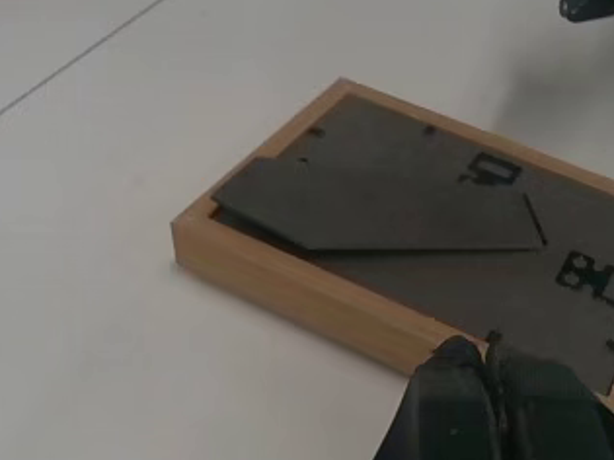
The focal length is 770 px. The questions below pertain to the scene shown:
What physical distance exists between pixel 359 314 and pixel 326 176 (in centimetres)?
6.2

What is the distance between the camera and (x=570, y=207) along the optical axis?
0.28m

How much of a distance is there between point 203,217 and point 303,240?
3.6 centimetres

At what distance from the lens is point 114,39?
397 mm

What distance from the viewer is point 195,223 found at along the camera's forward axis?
0.27 m

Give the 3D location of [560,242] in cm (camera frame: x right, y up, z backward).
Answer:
(8.9, -0.4, -26.4)

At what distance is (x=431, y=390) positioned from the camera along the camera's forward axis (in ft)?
0.25

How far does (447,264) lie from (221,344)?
0.260ft

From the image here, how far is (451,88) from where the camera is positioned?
378mm

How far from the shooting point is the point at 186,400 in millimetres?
242

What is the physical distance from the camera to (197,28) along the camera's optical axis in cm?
40.9

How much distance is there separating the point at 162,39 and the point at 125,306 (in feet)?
0.57

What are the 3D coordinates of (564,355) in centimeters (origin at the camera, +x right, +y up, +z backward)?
(7.9, -3.8, -22.6)

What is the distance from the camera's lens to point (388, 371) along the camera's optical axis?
0.815 ft

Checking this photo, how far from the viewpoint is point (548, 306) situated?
24.1cm

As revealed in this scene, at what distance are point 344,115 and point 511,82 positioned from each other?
4.45 inches

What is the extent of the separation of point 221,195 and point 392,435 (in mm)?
200

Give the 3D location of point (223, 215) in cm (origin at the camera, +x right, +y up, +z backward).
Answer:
(-2.8, 0.5, -27.3)
